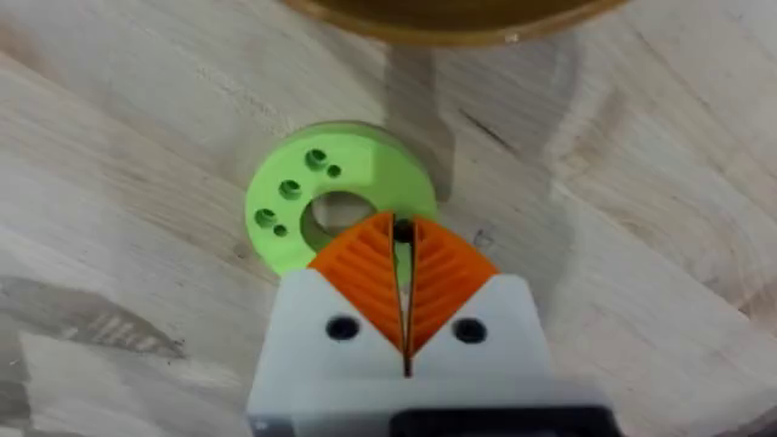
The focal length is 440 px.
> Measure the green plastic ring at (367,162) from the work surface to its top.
2.0 centimeters
